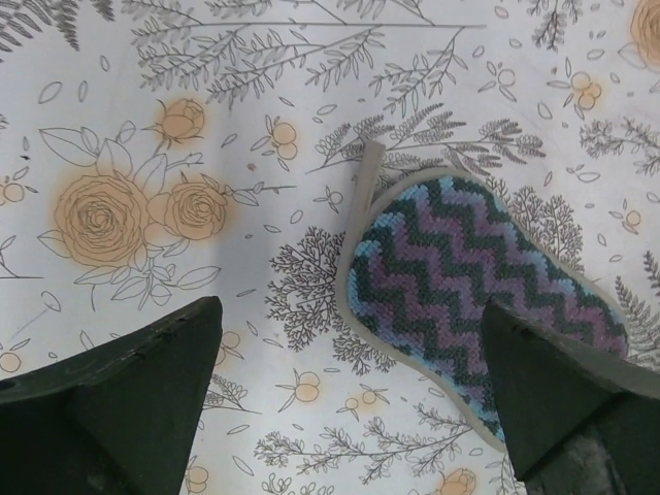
camera to the spot at pixel 229,76 distance pls
A. 347 millimeters B. 198 millimeters C. 64 millimeters D. 112 millimeters
B
Depth estimate for the spot at pixel 94,75, please.
A. 196 millimeters B. 91 millimeters
A
How far is the spot at pixel 487,138 from the spot at pixel 94,75?
A. 116 millimeters B. 177 millimeters
B
